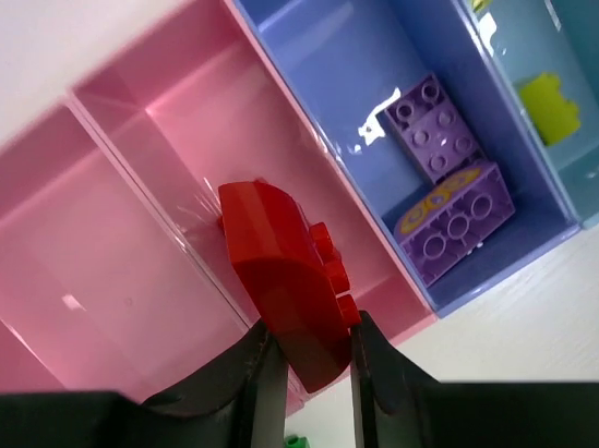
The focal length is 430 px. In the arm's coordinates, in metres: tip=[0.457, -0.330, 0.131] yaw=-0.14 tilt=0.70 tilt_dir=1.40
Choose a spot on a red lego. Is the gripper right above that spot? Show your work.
Red lego: pixel (298, 294)
Going straight down, the gripper lands at: (320, 315)
Error right in the image: about -0.005 m
Error up in the image: about 0.019 m
Image right, in the arm's axes = (cos(yaw), sin(yaw)) = (cos(-0.14), sin(-0.14)) = (0.990, -0.140)
Image up, in the arm's axes = (-sin(yaw), cos(yaw)) = (0.140, 0.990)
Move = error right * image right + error up * image up = -0.005 * (0.990, -0.140) + 0.019 * (0.140, 0.990) = (-0.002, 0.020) m
Target = tip + move = (0.457, -0.330) + (-0.002, 0.020) = (0.455, -0.310) m
Distance to move = sqrt((-0.002)^2 + 0.020^2) = 0.02010 m
Lined up (within 0.02 m)? 0.02010 >= 0.02, so no
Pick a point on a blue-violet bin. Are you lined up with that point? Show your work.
Blue-violet bin: pixel (325, 55)
Going straight down, the gripper lands at: (320, 315)
Error right in the image: about 0.003 m
Error up in the image: about 0.115 m
Image right, in the arm's axes = (cos(yaw), sin(yaw)) = (cos(-0.14), sin(-0.14)) = (0.990, -0.140)
Image up, in the arm's axes = (-sin(yaw), cos(yaw)) = (0.140, 0.990)
Move = error right * image right + error up * image up = 0.003 * (0.990, -0.140) + 0.115 * (0.140, 0.990) = (0.019, 0.113) m
Target = tip + move = (0.457, -0.330) + (0.019, 0.113) = (0.476, -0.217) m
Distance to move = sqrt(0.019^2 + 0.113^2) = 0.115 m
Lined up (within 0.02 m)? 0.115 >= 0.02, so no
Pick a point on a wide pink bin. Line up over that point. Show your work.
Wide pink bin: pixel (74, 251)
Going straight down, the gripper lands at: (320, 315)
Error right in the image: about -0.146 m
Error up in the image: about 0.009 m
Image right, in the arm's axes = (cos(yaw), sin(yaw)) = (cos(-0.14), sin(-0.14)) = (0.990, -0.140)
Image up, in the arm's axes = (-sin(yaw), cos(yaw)) = (0.140, 0.990)
Move = error right * image right + error up * image up = -0.146 * (0.990, -0.140) + 0.009 * (0.140, 0.990) = (-0.143, 0.029) m
Target = tip + move = (0.457, -0.330) + (-0.143, 0.029) = (0.314, -0.301) m
Distance to move = sqrt((-0.143)^2 + 0.029^2) = 0.146 m
Lined up to begin with (within 0.02 m)? 0.146 >= 0.02, so no
